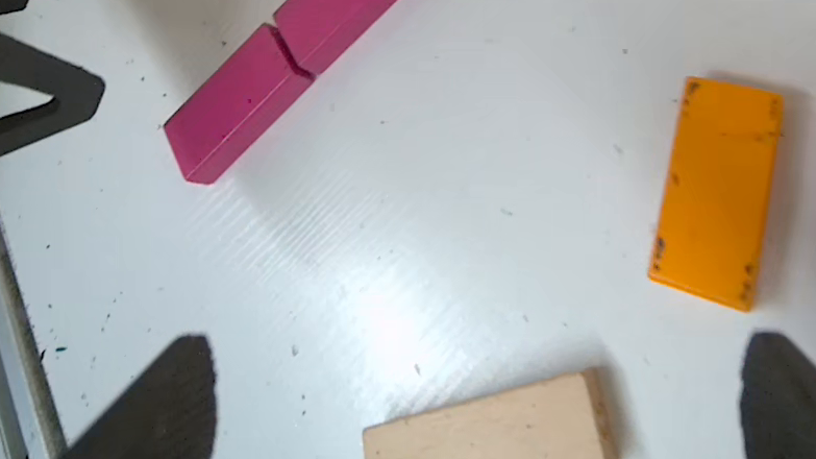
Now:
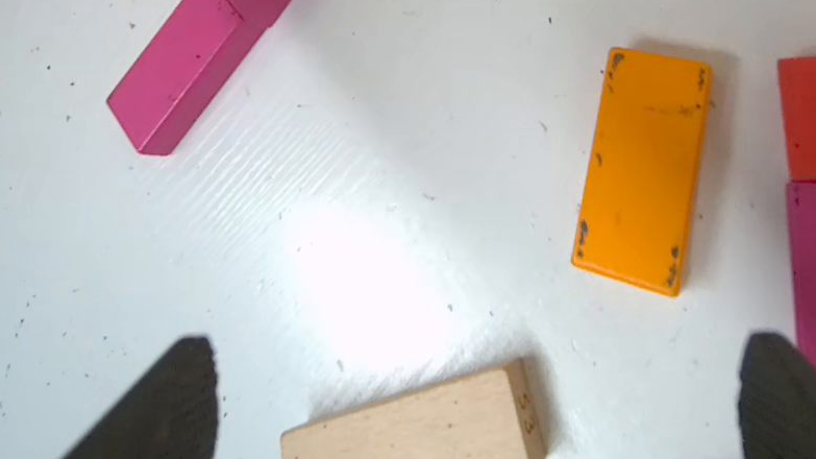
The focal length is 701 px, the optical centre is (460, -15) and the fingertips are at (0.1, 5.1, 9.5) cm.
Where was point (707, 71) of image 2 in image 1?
[778, 102]
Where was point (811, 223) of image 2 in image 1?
out of view
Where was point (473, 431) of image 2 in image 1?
[551, 432]
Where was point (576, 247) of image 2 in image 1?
[653, 262]
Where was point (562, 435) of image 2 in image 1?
[635, 442]
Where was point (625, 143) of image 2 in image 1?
[700, 166]
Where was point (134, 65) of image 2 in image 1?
[192, 98]
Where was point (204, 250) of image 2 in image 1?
[288, 255]
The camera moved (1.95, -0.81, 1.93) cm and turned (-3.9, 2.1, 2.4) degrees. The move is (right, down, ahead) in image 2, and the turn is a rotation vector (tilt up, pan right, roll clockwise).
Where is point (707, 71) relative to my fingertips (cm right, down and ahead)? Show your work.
In image 1: (778, 102)
Lens distortion: small
Without the rotation = (778, 102) rotated by (3.9, -2.1, -2.4) degrees = (749, 39)
Shift in x = 749 - 707 = 42 px
Pixels from centre = 749 - 460 = 289 px
Depth = (focal length × move right - pixels from centre × move ahead) / shift = (701 × 1.95 - 289 × 1.93) / 42 = (1366.95 - 557.77) / 42 = 809.18 / 42 = 19.3 cm
Right of the camera ≈ 6.8 cm
Down from the camera ≈ 2.2 cm
Offset = (right, down, depth) - fingertips = (6.8, 2.2, 19.3) - (0.1, 5.1, 9.5) = (6.7, -2.9, 9.8) cm
Is that point where the fingertips would close? no
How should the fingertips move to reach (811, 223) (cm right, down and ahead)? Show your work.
In image 1: out of view, so can't triangulate
Estimated depth ≈ 17.1 cm
Right of the camera ≈ 8.5 cm
Down from the camera ≈ 5.4 cm
Offset = (right, down, depth) - fingertips = (8.5, 5.4, 17.1) - (0.1, 5.1, 9.5) = (8.4, 0.3, 7.6) cm
Is that point where the fingertips would close? no
